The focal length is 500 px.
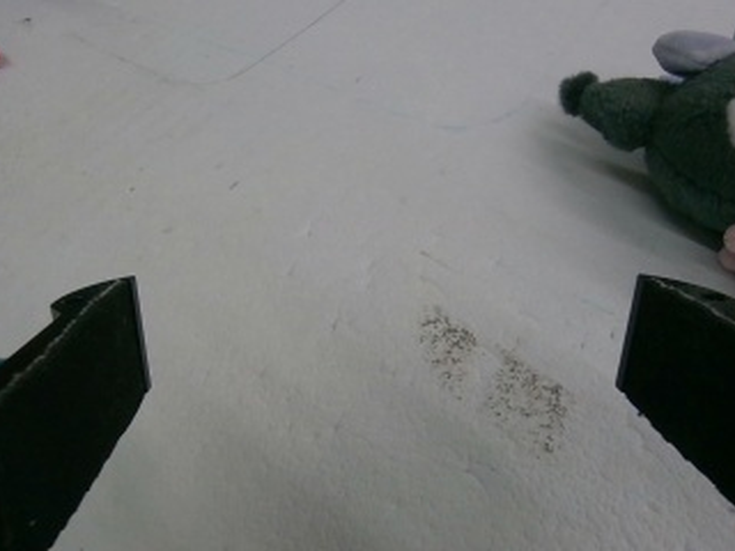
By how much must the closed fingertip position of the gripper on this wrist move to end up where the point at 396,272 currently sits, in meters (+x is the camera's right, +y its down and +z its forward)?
(0.010, -0.008, 0.062)

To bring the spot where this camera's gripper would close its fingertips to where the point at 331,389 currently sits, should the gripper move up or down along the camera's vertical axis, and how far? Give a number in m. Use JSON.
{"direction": "down", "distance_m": 0.028}

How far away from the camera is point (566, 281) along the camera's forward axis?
0.172 m

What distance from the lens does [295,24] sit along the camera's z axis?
27.9 cm

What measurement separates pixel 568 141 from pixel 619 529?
0.484 ft

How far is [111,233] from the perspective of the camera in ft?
0.618

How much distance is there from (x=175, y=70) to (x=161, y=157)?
7.0cm

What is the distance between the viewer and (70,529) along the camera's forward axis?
126mm

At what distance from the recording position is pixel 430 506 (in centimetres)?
13.0

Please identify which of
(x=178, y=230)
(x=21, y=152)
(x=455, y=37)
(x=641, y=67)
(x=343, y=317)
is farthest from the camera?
(x=455, y=37)

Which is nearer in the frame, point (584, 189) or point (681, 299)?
point (681, 299)

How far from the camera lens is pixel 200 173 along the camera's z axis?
207mm

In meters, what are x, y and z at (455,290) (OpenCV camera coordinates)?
(0.029, 0.005, 0.170)

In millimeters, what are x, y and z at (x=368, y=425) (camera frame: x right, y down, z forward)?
(0, 43, 143)

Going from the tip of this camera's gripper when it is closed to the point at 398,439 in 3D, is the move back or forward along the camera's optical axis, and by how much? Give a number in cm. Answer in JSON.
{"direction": "forward", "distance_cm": 2.8}

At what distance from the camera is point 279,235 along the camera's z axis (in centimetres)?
18.6

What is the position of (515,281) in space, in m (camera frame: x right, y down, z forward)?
(0.049, 0.002, 0.172)

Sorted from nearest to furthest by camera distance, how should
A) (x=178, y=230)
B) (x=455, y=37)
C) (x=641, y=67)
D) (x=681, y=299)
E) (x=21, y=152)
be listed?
(x=681, y=299) < (x=178, y=230) < (x=21, y=152) < (x=641, y=67) < (x=455, y=37)

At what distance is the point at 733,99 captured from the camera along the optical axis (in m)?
0.153

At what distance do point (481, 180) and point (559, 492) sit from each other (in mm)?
116

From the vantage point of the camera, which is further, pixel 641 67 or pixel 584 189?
pixel 641 67

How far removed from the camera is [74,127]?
0.229 m

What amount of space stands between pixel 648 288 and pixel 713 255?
11.1 centimetres

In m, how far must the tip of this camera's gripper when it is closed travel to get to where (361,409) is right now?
0.046

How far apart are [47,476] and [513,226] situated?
16.3 cm

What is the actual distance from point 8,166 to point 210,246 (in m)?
0.116

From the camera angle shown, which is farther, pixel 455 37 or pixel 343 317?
pixel 455 37
